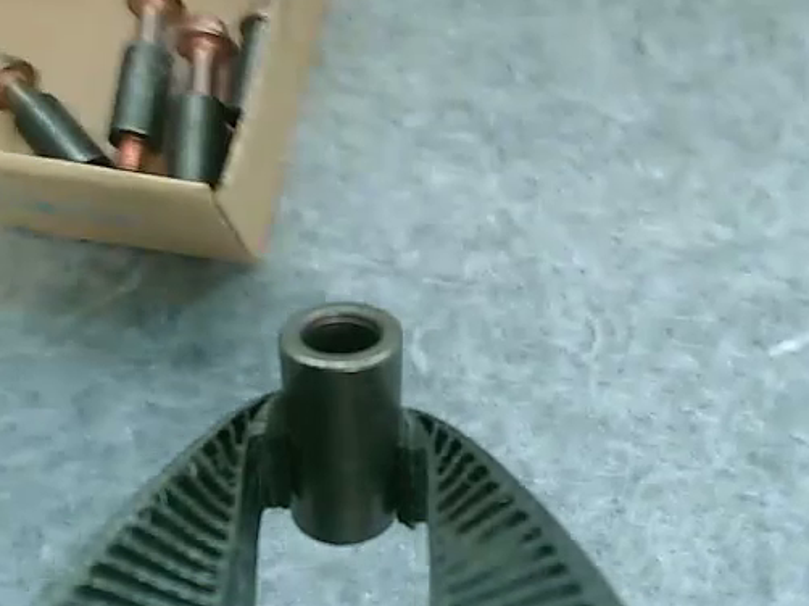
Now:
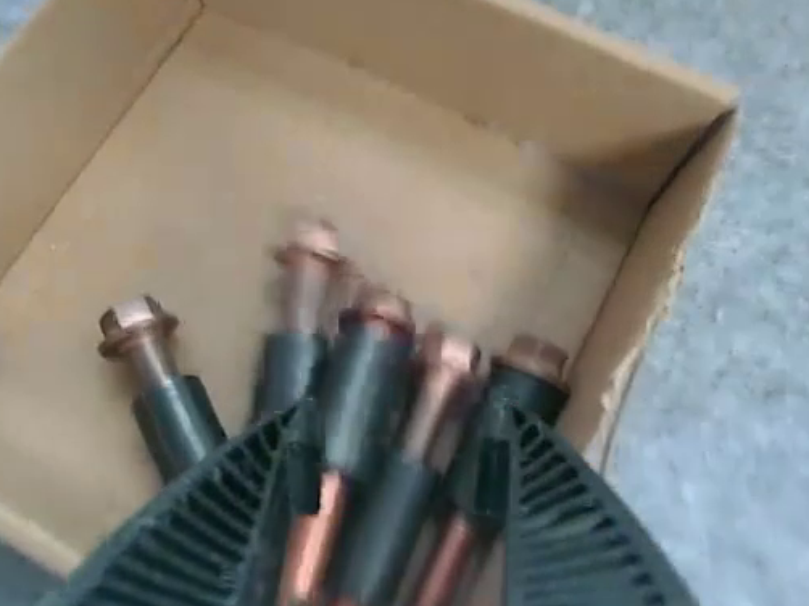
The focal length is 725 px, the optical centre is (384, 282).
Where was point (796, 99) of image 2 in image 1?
out of view
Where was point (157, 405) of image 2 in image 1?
[19, 113]
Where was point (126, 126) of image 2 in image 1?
out of view
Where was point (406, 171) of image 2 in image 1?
out of view
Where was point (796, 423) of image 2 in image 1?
[470, 21]
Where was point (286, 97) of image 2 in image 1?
out of view
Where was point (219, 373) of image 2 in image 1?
[68, 104]
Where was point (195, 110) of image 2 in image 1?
out of view
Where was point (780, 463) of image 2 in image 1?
[463, 47]
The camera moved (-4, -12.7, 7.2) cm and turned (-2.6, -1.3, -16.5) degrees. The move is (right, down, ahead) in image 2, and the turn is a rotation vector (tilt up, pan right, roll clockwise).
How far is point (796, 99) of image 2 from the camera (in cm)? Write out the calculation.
Match in image 1: out of view, so can't triangulate
Depth ≈ 21.3 cm
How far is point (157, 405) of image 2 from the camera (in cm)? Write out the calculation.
Match in image 1: (19, 113)
Lens distortion: small
With the camera's turn undone = (19, 113) rotated by (2.6, 1.3, 16.5) degrees = (102, -15)
Parallax in y = -15 - 405 = -420 px
Pixels from centre = -15 - 282 = -297 px
Depth = (focal length · move down - pixels from centre · move ahead) / parallax = (725 · (-12.7) - (-297) · 7.2) / (-420) = (-9207.5 - (-2138.4)) / (-420) = -7069.1 / (-420) = 16.8 cm
